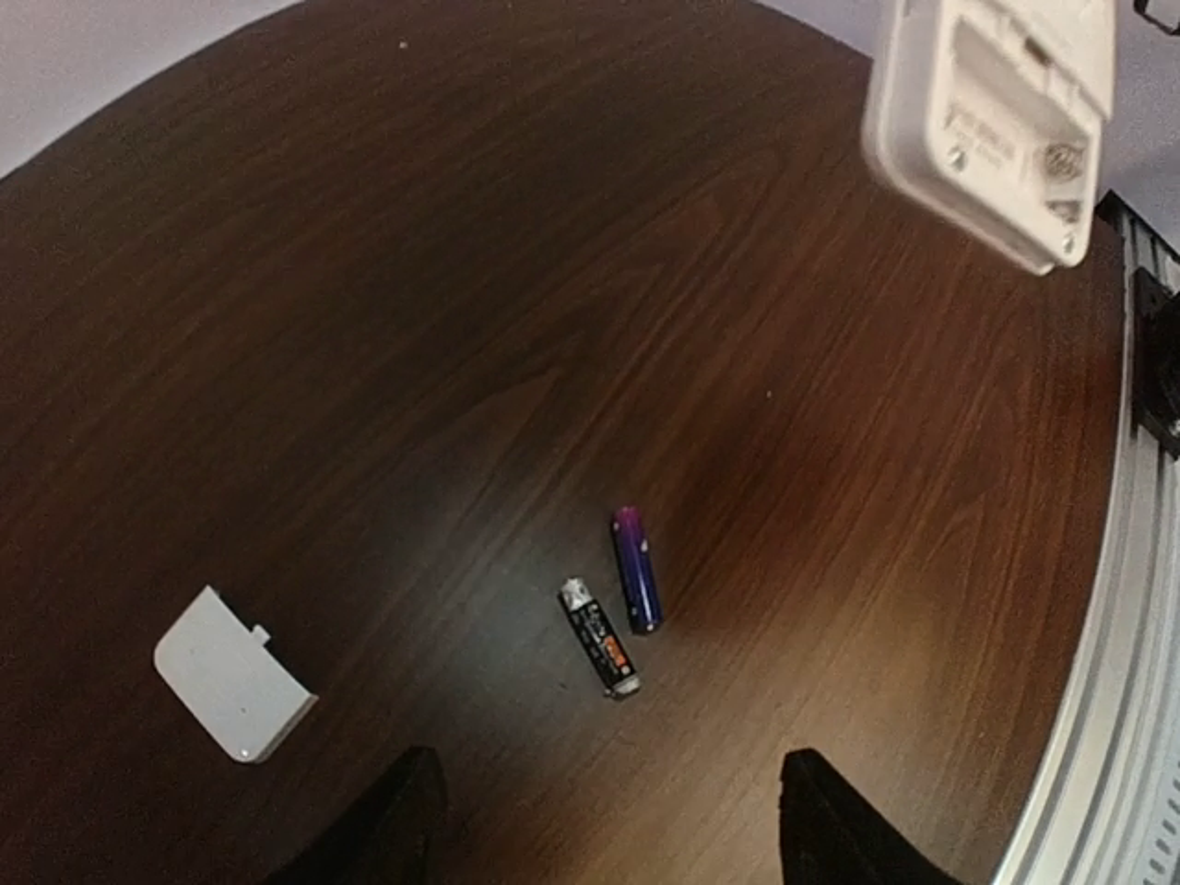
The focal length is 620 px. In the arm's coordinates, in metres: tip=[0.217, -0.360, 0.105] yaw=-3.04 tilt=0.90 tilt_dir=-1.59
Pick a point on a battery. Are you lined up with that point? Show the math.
Battery: pixel (587, 618)
Where the gripper would land if lowered straight down: (562, 767)
Error right in the picture ≈ 0.006 m
Error up in the picture ≈ 0.050 m
Picture right, in the arm's axes = (cos(yaw), sin(yaw)) = (cos(-3.04), sin(-3.04)) = (-0.995, -0.101)
Picture up, in the arm's axes = (-sin(yaw), cos(yaw)) = (0.101, -0.995)
Move = error right × picture right + error up × picture up = 0.006 × (-0.995, -0.101) + 0.050 × (0.101, -0.995) = (-0.001, -0.050) m
Target = tip + move = (0.217, -0.360) + (-0.001, -0.050) = (0.216, -0.410) m
Length of the move = √((-0.001)² + (-0.050)²) = 0.050 m
Lined up (within 0.02 m)? 0.050 ≥ 0.02, so no
